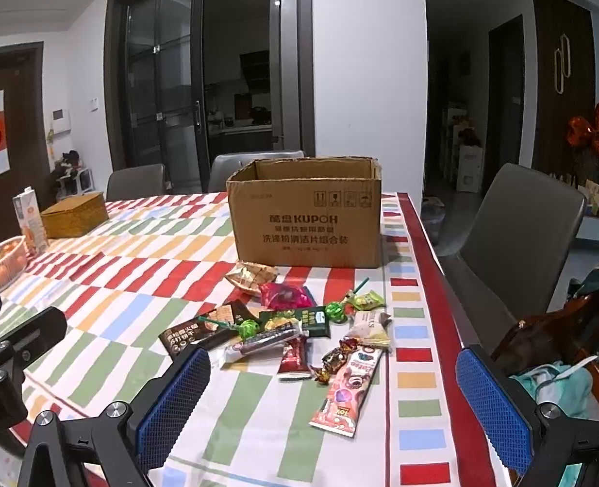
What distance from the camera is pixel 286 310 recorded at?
376 mm

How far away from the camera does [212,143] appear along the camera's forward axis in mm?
3702

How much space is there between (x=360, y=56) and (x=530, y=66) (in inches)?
68.17

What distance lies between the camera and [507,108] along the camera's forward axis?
2.340 meters

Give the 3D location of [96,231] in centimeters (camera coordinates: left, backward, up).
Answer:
(61.9, -75.6, 4.2)

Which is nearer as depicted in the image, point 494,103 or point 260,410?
point 260,410

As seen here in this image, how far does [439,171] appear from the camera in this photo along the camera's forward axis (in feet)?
12.653

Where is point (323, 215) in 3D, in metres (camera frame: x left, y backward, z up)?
(-0.034, -0.437, 0.041)

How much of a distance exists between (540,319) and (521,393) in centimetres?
43.5

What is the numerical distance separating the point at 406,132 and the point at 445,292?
1279 millimetres

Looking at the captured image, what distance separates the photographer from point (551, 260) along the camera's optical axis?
50.2 cm

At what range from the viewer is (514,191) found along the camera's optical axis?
0.669 metres

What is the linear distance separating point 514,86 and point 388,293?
3.063 m

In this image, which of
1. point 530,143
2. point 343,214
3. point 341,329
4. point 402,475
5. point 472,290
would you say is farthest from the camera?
point 530,143

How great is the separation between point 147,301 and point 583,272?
253.2 cm

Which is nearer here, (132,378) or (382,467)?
(382,467)

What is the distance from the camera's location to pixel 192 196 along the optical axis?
0.953m

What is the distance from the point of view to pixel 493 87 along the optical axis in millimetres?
2540

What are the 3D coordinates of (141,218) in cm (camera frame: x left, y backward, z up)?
(47.7, -81.1, 7.9)

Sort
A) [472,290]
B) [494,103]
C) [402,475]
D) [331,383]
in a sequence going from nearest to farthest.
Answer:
[402,475], [331,383], [472,290], [494,103]

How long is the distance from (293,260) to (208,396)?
0.878 feet

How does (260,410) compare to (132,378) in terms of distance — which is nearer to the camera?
(260,410)

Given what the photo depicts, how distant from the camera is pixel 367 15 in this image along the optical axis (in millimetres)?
1188
